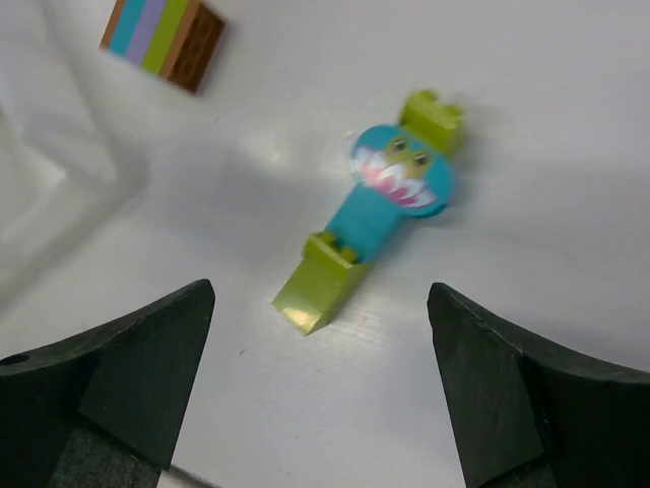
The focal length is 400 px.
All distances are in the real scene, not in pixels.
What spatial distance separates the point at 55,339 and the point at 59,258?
75 millimetres

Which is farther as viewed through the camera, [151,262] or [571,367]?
[151,262]

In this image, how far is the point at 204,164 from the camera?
310 mm

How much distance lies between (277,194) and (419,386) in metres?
0.162

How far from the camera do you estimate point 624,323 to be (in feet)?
0.707

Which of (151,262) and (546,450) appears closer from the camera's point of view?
(546,450)

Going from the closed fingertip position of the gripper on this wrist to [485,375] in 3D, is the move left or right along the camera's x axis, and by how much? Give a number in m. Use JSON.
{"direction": "right", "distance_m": 0.041}

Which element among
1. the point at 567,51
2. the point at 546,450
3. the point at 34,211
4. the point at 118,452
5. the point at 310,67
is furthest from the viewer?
the point at 34,211

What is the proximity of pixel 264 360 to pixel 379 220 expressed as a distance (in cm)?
13.9

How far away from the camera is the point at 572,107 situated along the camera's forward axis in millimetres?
224

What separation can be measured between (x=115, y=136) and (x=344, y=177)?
214mm

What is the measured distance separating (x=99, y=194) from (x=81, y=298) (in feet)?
0.348

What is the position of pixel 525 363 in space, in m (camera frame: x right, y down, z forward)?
(0.037, 0.024, 0.077)

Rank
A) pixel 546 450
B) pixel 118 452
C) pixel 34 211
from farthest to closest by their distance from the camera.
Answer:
pixel 34 211 → pixel 118 452 → pixel 546 450

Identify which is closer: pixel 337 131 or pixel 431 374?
pixel 431 374

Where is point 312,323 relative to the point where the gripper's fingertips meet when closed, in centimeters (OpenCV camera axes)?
(-0.7, 3.1, 9.3)

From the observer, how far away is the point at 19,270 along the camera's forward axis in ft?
1.144

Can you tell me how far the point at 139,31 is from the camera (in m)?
0.294

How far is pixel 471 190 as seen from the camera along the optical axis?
0.796 feet

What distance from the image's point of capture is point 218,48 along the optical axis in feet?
1.004

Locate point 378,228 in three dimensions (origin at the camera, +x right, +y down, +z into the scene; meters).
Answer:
(0.026, -0.008, 0.231)

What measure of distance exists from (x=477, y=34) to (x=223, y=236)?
0.721 ft

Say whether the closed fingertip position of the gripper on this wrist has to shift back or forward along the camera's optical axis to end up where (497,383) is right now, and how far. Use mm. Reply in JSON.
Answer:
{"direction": "back", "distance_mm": 62}

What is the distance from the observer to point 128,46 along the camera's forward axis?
0.977 ft

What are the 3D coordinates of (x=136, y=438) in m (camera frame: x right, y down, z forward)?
(-0.048, 0.048, 0.096)

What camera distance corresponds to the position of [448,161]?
0.765ft

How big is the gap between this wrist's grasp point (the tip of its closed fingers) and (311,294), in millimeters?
94
